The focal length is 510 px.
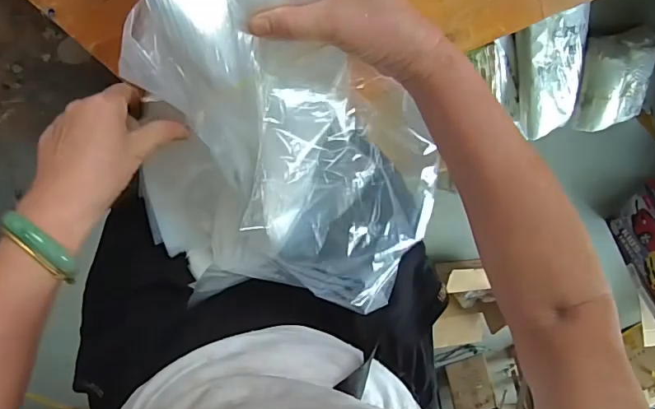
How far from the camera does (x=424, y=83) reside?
1.049 feet

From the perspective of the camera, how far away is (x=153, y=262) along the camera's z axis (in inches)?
17.81

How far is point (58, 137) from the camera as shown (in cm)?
31.8

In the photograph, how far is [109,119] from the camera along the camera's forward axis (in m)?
0.326

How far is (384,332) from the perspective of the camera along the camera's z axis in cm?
41.5

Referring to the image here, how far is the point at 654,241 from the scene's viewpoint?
1638 mm

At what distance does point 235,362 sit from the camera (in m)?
0.349

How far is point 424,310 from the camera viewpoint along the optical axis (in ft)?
1.470

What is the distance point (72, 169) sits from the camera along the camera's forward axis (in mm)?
310
